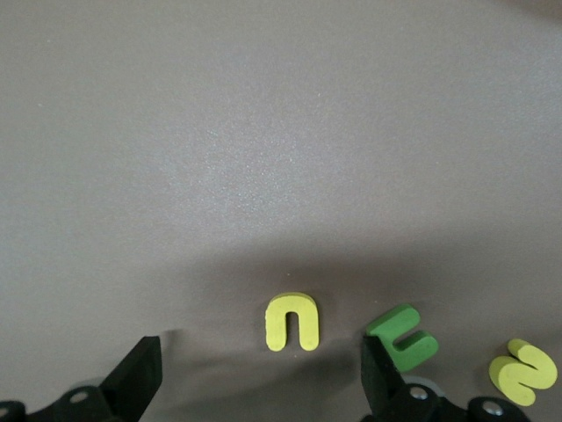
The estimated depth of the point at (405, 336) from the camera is 15 centimeters.
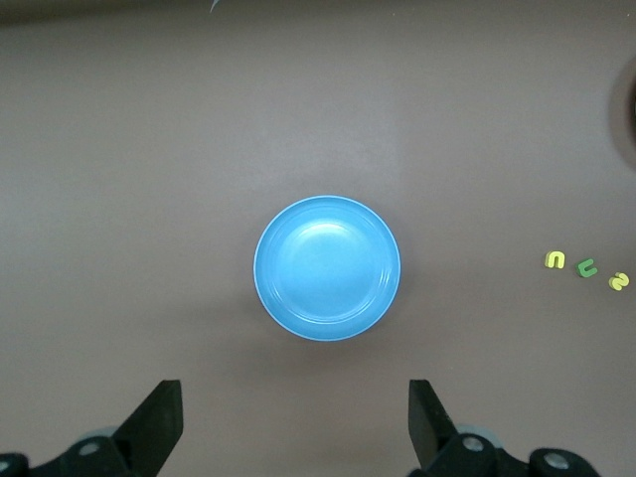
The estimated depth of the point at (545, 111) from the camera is 54 centimeters.
